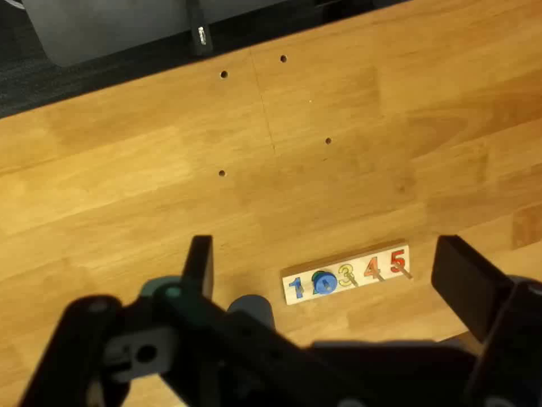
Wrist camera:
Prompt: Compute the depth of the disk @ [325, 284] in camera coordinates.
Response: about 0.669 m

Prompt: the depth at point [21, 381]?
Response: about 0.628 m

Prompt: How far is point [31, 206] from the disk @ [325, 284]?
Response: about 0.446 m

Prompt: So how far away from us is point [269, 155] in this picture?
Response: about 0.589 m

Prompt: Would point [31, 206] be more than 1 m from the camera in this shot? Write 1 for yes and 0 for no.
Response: 0

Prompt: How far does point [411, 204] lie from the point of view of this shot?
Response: about 0.669 m

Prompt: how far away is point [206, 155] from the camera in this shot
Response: about 0.569 m

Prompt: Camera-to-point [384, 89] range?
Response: about 0.592 m

